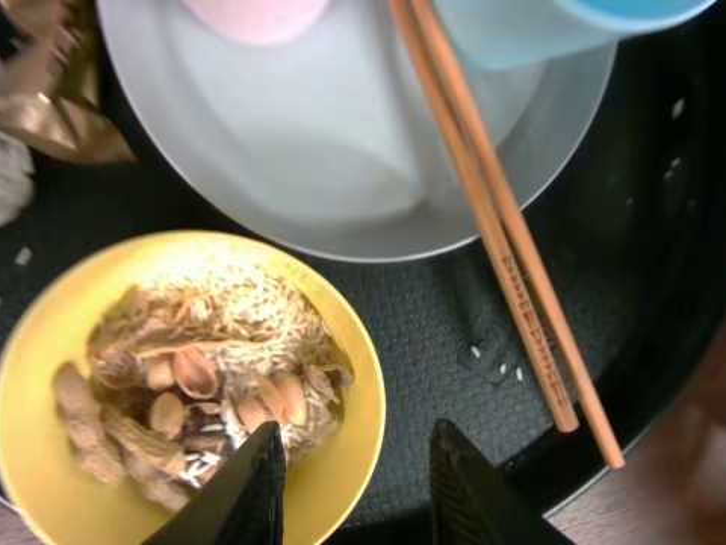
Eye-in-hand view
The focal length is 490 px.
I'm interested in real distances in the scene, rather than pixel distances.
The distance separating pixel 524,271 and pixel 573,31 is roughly nine centimetres.
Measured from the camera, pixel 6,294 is eighteen centimetres away.
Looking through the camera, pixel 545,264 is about twenty-two centimetres away.
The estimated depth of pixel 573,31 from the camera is thirteen centimetres.
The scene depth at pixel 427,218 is twenty centimetres.
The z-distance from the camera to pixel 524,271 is nineteen centimetres.
